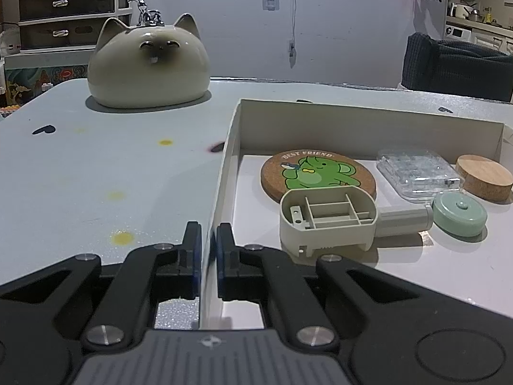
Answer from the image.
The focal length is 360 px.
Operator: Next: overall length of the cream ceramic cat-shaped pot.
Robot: 0.168 metres
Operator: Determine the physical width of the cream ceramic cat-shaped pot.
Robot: 0.111 metres
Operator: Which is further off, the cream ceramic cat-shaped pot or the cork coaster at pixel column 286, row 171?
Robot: the cream ceramic cat-shaped pot
